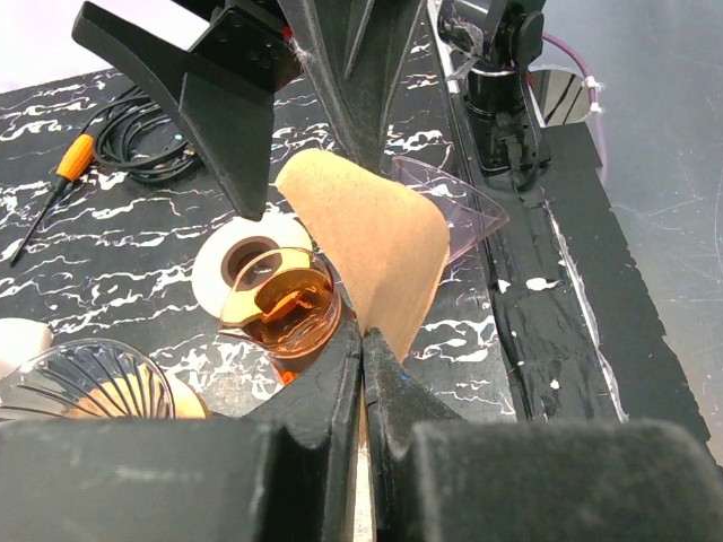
Relative to the camera, the spot at pixel 627,82 sits at a depth of 525mm.
Relative to the camera, the spot at pixel 680,393 sits at a depth of 357mm.
Relative to the camera, the spot at pixel 69,90 sits at a depth of 725mm.
Relative to the camera, the spot at pixel 664,51 sits at a depth of 539mm.
Relative to the camera, the spot at pixel 575,259 sits at a depth of 428mm.
Relative to the camera, the spot at pixel 6,401 sits at a depth of 264mm.
